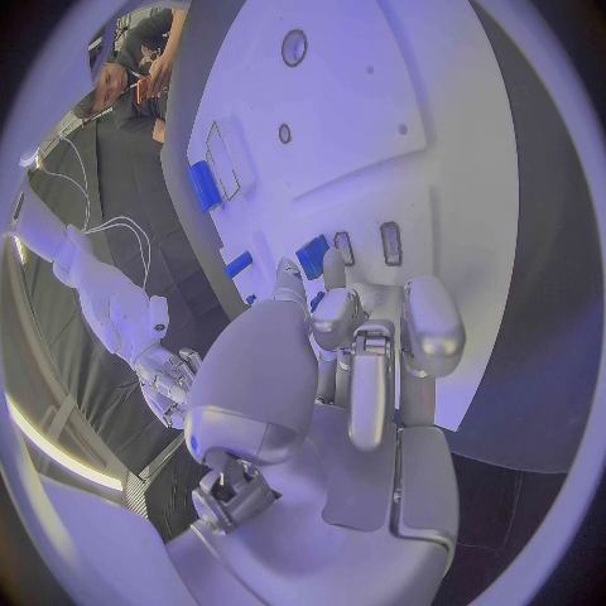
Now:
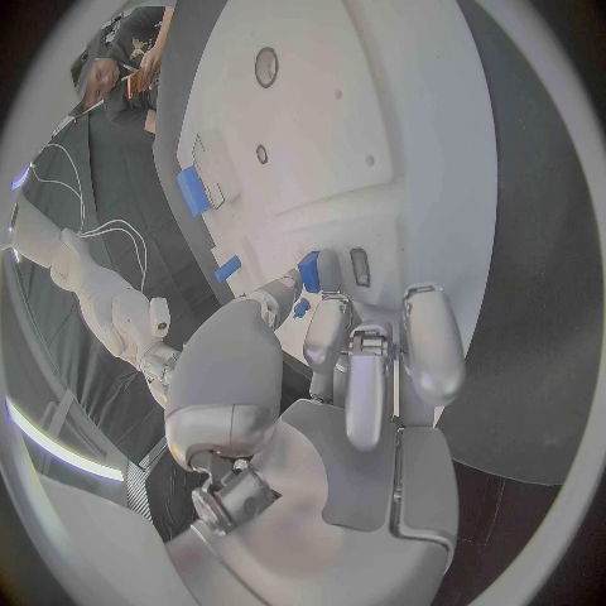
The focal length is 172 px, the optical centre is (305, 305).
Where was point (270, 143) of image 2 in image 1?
[294, 121]
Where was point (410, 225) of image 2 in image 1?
[443, 195]
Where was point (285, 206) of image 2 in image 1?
[308, 186]
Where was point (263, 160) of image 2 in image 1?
[285, 140]
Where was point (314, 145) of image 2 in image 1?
[344, 118]
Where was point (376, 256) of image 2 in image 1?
[409, 230]
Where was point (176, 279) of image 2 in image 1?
[181, 288]
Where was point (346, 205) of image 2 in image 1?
[375, 179]
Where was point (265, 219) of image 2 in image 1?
[283, 206]
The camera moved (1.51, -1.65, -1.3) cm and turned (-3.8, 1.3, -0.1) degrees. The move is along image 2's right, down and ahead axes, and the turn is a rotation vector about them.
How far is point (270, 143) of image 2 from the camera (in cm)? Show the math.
Match in image 1: (294, 121)
Lens distortion: too large to triangulate
Estimated depth: about 9.8 cm
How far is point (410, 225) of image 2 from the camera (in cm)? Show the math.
Match in image 1: (443, 195)
Lens distortion: too large to triangulate
Estimated depth: about 7.8 cm
